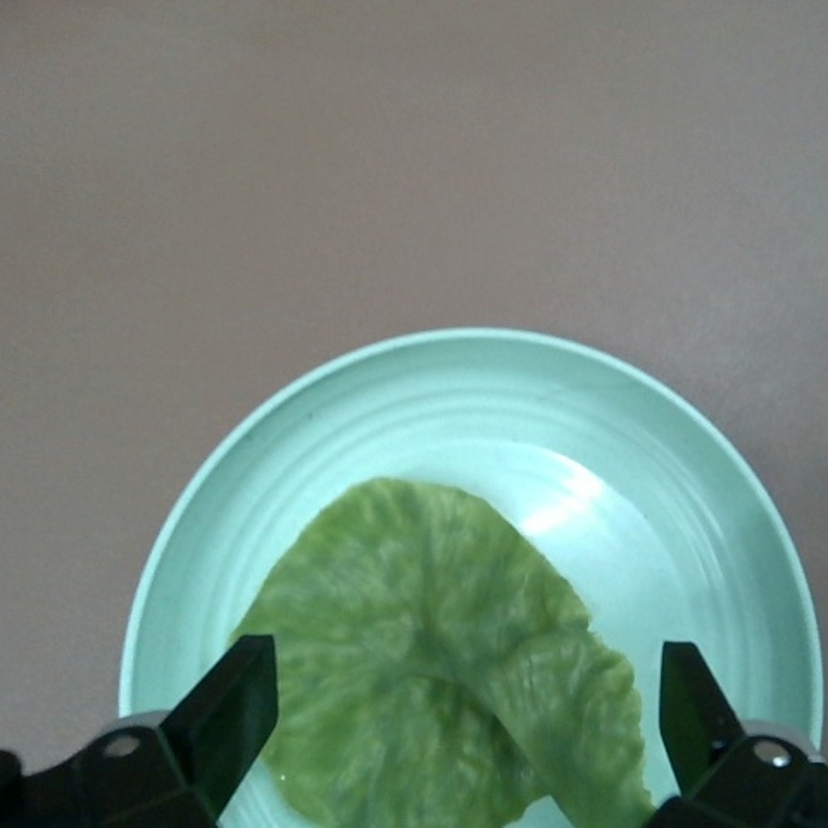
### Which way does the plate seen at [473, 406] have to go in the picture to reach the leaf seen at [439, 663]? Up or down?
down

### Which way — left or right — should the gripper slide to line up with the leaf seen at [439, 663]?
left

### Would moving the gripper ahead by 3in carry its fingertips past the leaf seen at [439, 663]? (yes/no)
yes

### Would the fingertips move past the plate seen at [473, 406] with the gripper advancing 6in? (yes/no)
yes

